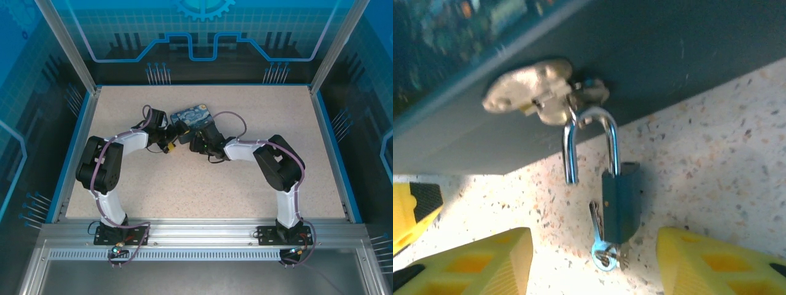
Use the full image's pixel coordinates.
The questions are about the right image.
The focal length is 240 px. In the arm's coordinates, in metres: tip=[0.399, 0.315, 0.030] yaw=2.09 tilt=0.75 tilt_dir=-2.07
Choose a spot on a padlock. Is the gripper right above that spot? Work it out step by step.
Padlock: pixel (621, 203)
Going straight down, the gripper lands at: (607, 233)
Gap right in the image ≈ 0.014 m
Gap up in the image ≈ 0.015 m
Image right, in the arm's axes = (cos(yaw), sin(yaw)) = (cos(2.09), sin(2.09)) = (-0.496, 0.868)
Image up, in the arm's axes = (-sin(yaw), cos(yaw)) = (-0.868, -0.496)
Move = gap right * image right + gap up * image up = 0.014 * (-0.496, 0.868) + 0.015 * (-0.868, -0.496) = (-0.020, 0.005) m
Goal = tip + move = (0.399, 0.315) + (-0.020, 0.005) = (0.379, 0.320) m
Length of the move = sqrt((-0.020)^2 + 0.005^2) = 0.021 m
Lined up (within 0.02 m)? 0.021 >= 0.02, so no
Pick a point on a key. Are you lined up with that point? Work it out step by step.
Key: pixel (605, 253)
Going straight down, the gripper lands at: (607, 233)
Gap right in the image ≈ -0.001 m
Gap up in the image ≈ -0.008 m
Image right, in the arm's axes = (cos(yaw), sin(yaw)) = (cos(2.09), sin(2.09)) = (-0.496, 0.868)
Image up, in the arm's axes = (-sin(yaw), cos(yaw)) = (-0.868, -0.496)
Move = gap right * image right + gap up * image up = -0.001 * (-0.496, 0.868) + (-0.008) * (-0.868, -0.496) = (0.007, 0.003) m
Goal = tip + move = (0.399, 0.315) + (0.007, 0.003) = (0.406, 0.318) m
Length of the move = sqrt(0.007^2 + 0.003^2) = 0.008 m
Lined up (within 0.02 m)? 0.008 < 0.02, so yes
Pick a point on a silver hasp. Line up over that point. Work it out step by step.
Silver hasp: pixel (531, 95)
Going straight down, the gripper lands at: (607, 233)
Gap right in the image ≈ 0.006 m, ignoring height (the point only appears left of the landing spot because of the viewpoint)
Gap up in the image ≈ 0.041 m
Image right, in the arm's axes = (cos(yaw), sin(yaw)) = (cos(2.09), sin(2.09)) = (-0.496, 0.868)
Image up, in the arm's axes = (-sin(yaw), cos(yaw)) = (-0.868, -0.496)
Move = gap right * image right + gap up * image up = 0.006 * (-0.496, 0.868) + 0.041 * (-0.868, -0.496) = (-0.039, -0.015) m
Goal = tip + move = (0.399, 0.315) + (-0.039, -0.015) = (0.360, 0.300) m
Length of the move = sqrt((-0.039)^2 + (-0.015)^2) = 0.042 m
Lined up already (within 0.02 m)? 0.042 >= 0.02, so no
